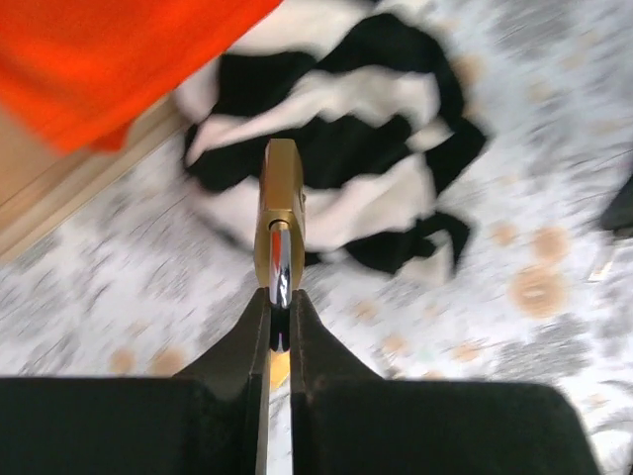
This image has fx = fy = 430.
more distant of point x=213, y=207 / point x=418, y=327 = point x=418, y=327
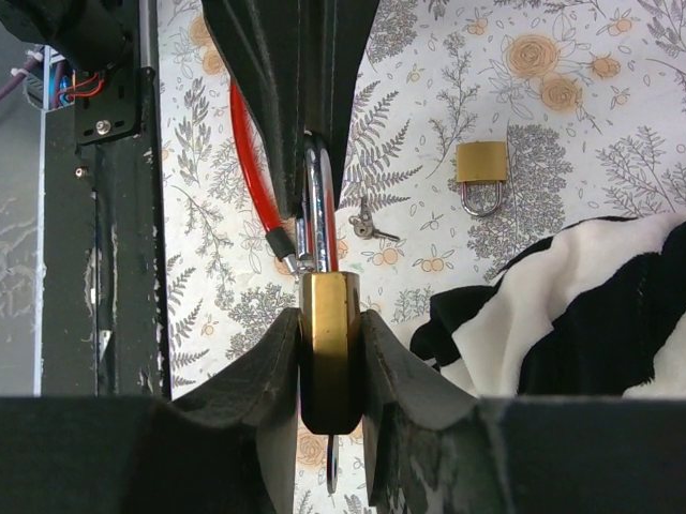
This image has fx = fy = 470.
more distant of point x=498, y=328 / point x=29, y=153 = point x=29, y=153
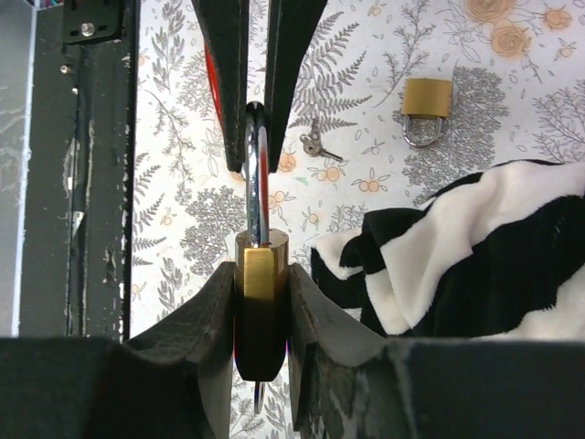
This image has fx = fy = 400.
more distant of point x=392, y=288 / point x=122, y=226 = point x=122, y=226
